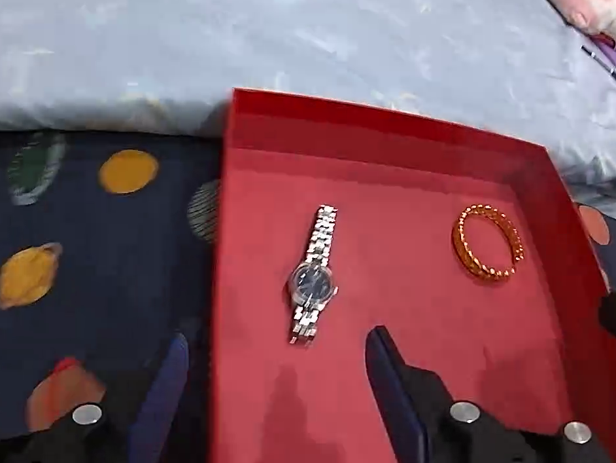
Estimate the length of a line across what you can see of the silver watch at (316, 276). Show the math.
Actual size ≈ 2.3 cm
Opposite edges: (295, 268), (335, 284)
Size in the image = √((335 − 295)² + (284 − 268)²) = 43 px
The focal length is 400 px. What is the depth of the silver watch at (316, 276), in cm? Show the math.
Depth = focal length × actual size / size in the image = 400 × 2.3 / 43 = 21.4 cm
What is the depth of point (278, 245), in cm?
22.4
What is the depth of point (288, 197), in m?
0.245
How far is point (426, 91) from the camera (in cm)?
28.1
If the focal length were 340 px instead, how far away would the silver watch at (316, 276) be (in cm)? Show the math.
Depth = focal length × actual size / size in the image = 340 × 2.3 / 43 = 18.2 cm
